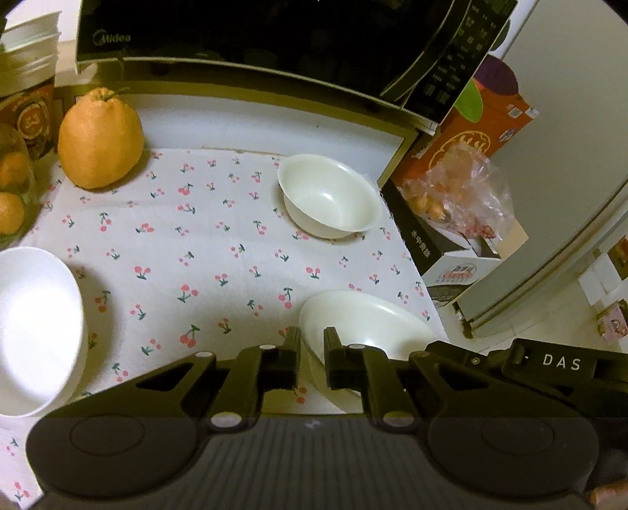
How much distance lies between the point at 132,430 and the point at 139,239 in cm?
20.6

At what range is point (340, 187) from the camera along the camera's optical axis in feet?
1.05

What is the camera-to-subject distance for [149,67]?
23.4 cm

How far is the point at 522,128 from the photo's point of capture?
0.50m

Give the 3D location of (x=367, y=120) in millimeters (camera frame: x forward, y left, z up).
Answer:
(360, -78, 200)

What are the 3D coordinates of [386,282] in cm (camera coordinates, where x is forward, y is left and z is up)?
(28.9, -7.6, -1.7)

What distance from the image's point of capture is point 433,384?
0.231 feet

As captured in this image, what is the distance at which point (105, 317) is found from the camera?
0.551 feet

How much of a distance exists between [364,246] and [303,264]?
81mm

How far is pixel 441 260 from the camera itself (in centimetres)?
51.4

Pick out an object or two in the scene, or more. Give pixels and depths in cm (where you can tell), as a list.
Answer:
- larger white dish (35, 329)
- cherry-print cloth (204, 251): 23.4 cm
- small white bowl (334, 195): 32.6 cm
- shallow white plate (369, 318): 22.1 cm
- table (225, 186): 28.9 cm
- black microwave (243, 31): 18.9 cm

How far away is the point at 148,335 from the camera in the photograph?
176 mm

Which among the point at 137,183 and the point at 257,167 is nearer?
the point at 137,183

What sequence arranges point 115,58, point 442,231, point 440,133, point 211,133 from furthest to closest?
1. point 442,231
2. point 440,133
3. point 211,133
4. point 115,58

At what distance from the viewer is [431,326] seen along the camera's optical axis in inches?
10.77

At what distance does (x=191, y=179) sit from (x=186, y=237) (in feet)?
0.26

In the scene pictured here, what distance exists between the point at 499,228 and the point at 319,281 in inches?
17.59

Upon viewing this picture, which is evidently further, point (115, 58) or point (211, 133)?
point (211, 133)
